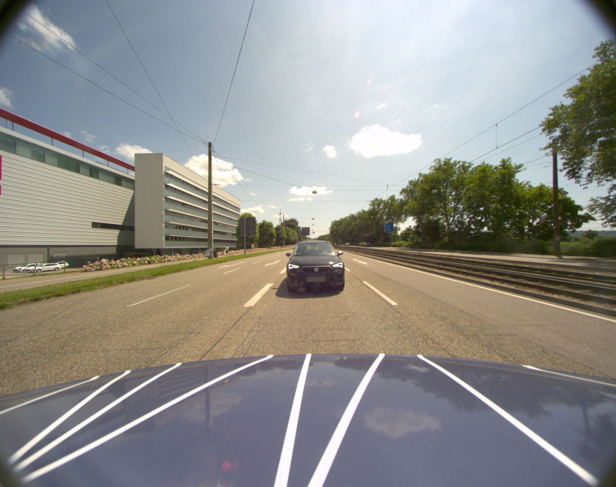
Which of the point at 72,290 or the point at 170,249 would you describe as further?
the point at 170,249

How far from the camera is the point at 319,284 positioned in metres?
6.01

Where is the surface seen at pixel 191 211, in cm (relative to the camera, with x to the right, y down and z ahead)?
(-3737, -1080, 6869)

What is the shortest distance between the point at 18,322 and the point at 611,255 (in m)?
35.0

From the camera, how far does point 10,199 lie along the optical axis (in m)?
40.0

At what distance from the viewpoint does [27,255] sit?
4253cm

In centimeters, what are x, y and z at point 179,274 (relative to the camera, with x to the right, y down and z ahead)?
(-795, 172, 1324)

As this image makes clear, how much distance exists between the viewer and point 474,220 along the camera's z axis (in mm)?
37351

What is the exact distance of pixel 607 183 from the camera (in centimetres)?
1922

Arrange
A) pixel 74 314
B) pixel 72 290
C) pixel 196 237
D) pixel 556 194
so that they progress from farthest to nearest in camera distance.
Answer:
pixel 196 237
pixel 556 194
pixel 72 290
pixel 74 314

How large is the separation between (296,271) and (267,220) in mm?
53537

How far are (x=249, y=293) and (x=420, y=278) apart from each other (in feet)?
23.3

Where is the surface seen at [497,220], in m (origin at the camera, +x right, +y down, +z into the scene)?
(25.64, -3.45, 29.47)

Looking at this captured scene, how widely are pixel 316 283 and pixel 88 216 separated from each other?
2877 inches

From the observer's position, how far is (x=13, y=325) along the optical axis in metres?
5.00

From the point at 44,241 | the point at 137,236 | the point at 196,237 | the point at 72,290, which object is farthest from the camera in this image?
the point at 196,237

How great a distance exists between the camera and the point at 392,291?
700 cm

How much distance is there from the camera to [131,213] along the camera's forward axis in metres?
66.0

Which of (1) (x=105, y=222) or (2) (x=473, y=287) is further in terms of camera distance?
(1) (x=105, y=222)

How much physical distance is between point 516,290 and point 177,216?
7113cm

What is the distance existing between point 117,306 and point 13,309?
2749 millimetres

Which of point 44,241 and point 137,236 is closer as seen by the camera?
point 44,241

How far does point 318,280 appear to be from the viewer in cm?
637
